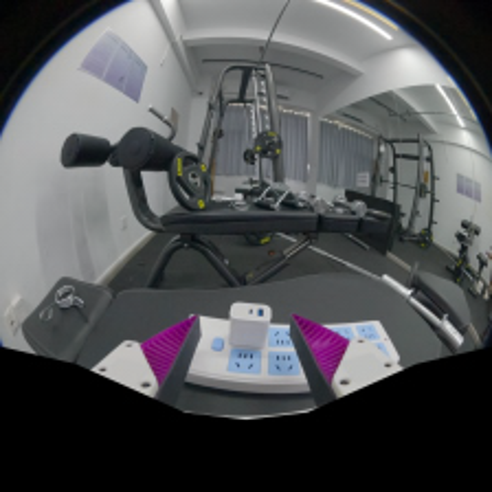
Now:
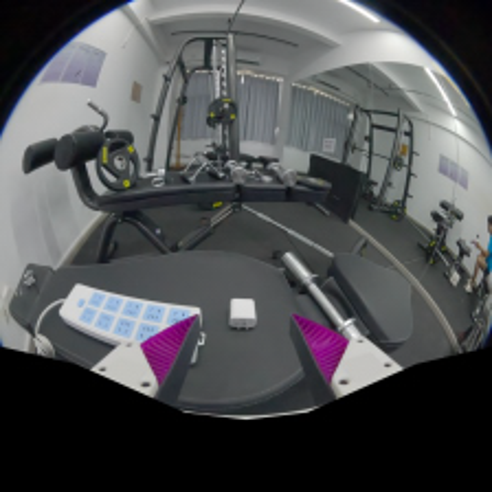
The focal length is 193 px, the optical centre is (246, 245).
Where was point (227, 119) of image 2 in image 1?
[272, 154]
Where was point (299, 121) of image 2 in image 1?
[328, 157]
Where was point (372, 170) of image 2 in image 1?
[398, 201]
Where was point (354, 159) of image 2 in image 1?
[382, 191]
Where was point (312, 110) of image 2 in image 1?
[340, 145]
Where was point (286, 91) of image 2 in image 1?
[315, 126]
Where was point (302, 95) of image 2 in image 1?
[328, 130]
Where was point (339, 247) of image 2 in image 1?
hidden
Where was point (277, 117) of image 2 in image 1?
[308, 154]
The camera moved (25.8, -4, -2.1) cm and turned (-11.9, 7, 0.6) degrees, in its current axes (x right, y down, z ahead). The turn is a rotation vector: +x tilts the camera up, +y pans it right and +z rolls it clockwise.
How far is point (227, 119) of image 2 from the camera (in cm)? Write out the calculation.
Same point in image 1: (272, 154)
Lens distortion: too large to triangulate
Depth by eye ≈ 172.2 cm
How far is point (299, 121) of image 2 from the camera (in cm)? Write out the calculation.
Same point in image 1: (328, 157)
Lens distortion: too large to triangulate
Depth by eye ≈ 394.3 cm
